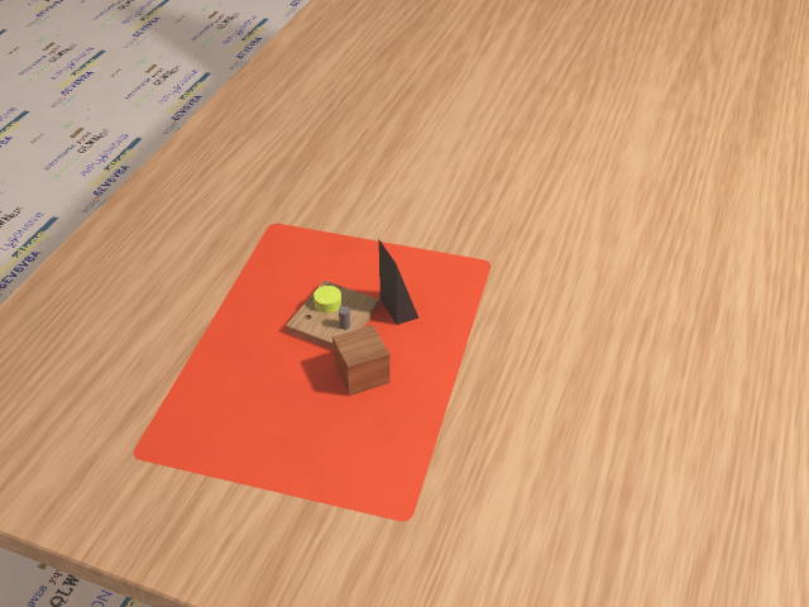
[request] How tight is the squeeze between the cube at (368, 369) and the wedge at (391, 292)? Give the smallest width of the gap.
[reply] 46 mm
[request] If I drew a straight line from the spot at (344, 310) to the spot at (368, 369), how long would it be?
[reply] 80 mm
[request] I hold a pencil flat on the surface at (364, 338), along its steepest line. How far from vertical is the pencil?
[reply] 90°
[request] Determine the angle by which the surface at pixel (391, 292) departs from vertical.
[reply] 0°
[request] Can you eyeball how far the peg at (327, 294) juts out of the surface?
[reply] 13 mm
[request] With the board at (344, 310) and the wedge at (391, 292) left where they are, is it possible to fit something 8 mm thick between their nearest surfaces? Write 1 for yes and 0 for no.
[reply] 0
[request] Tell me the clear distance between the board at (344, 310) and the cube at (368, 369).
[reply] 11 mm
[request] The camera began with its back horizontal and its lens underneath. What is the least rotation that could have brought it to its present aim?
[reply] 46°
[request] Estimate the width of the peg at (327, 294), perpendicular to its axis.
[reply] 28 mm
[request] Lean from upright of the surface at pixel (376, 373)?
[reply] 0°
